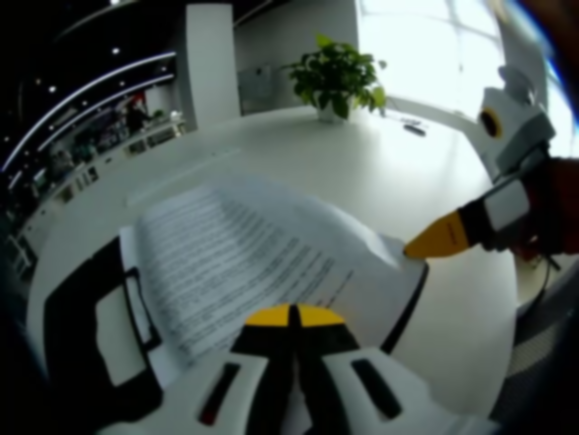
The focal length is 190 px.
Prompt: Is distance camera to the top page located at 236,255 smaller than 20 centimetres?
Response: yes

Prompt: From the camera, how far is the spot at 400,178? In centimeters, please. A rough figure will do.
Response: Somewhere near 28 centimetres.

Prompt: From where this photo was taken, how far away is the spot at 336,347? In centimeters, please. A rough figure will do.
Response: It's roughly 6 centimetres from the lens.

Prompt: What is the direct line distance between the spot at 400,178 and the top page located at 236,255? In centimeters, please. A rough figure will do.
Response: It's about 28 centimetres.

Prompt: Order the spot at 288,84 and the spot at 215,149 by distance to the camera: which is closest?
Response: That's the spot at 215,149.

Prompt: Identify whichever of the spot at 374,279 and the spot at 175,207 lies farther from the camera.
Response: I think the spot at 175,207.

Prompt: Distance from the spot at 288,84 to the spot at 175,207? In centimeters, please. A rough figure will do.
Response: approx 293 centimetres

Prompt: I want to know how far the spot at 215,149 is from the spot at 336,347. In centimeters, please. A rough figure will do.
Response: Approximately 51 centimetres.

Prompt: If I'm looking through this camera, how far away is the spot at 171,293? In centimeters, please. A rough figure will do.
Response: About 12 centimetres.

